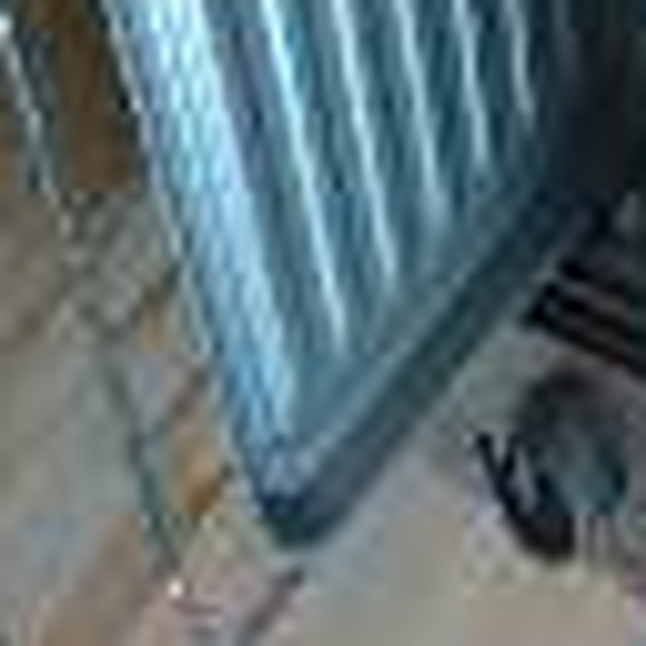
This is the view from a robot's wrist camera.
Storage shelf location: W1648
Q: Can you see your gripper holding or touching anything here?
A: No, my gripper isn't visible in this view, and I can't see it holding anything.
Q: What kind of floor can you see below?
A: A floor of wooden boards.
Q: whats closer to the camera the spot at (519, 338) or the spot at (328, 35)
Tell me briefly.
A: The nearer one is the spot at (328, 35).
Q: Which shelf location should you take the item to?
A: W1648
Q: How far does the camera sit from the pan at (418, 85)? Tell me briefly.
A: That's 34 centimeters.
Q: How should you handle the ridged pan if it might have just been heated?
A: Let it cool, then lift it level by the rim.
